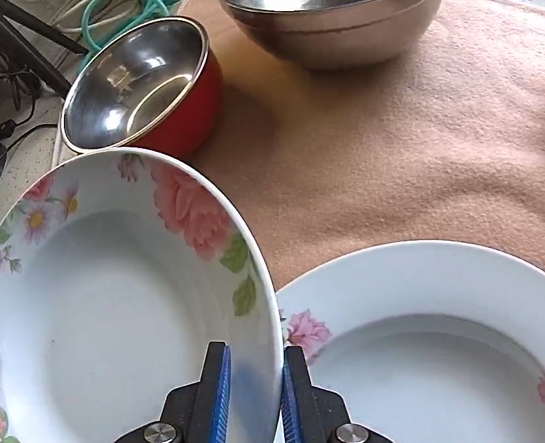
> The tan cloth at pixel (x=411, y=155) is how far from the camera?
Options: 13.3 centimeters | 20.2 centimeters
20.2 centimeters
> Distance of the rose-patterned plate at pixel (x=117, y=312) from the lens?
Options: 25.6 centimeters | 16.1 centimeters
16.1 centimeters
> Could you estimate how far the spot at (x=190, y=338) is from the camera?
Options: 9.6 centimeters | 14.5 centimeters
14.5 centimeters
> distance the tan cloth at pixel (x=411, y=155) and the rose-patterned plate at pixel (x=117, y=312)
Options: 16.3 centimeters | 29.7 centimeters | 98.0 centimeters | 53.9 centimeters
16.3 centimeters
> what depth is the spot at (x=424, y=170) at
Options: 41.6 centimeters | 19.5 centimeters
19.5 centimeters
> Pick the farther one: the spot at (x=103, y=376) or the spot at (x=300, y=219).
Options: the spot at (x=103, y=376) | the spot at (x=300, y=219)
the spot at (x=300, y=219)
